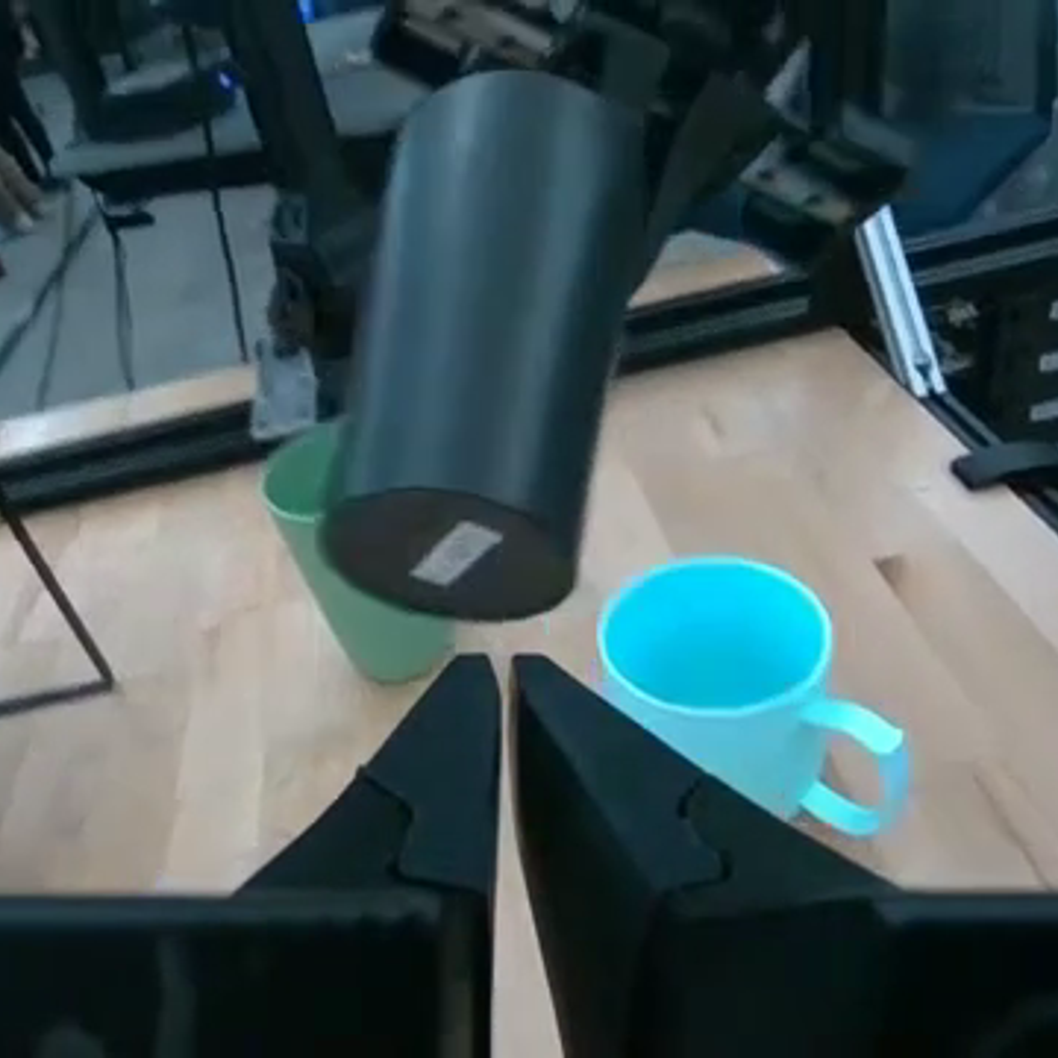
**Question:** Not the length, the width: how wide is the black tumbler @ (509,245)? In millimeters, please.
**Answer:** 60

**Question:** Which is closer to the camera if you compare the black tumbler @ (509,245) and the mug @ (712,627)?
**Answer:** black tumbler

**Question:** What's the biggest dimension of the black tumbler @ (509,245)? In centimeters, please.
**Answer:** 14.0

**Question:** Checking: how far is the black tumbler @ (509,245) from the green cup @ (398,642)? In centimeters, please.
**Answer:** 29.6

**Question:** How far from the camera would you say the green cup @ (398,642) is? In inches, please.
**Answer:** 19.2

